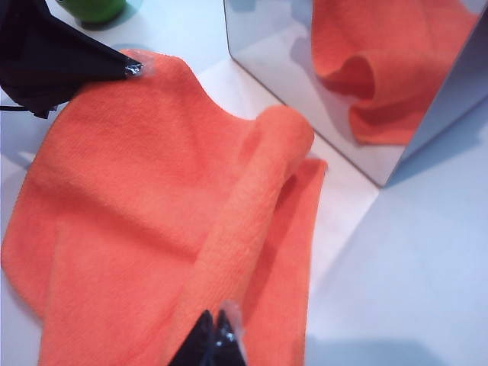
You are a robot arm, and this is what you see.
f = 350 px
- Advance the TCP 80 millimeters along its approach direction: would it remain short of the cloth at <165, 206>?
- Yes.
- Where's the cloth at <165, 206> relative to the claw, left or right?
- Left.
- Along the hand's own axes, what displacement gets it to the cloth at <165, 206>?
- 54 millimeters left / 64 millimeters down / 140 millimeters forward.
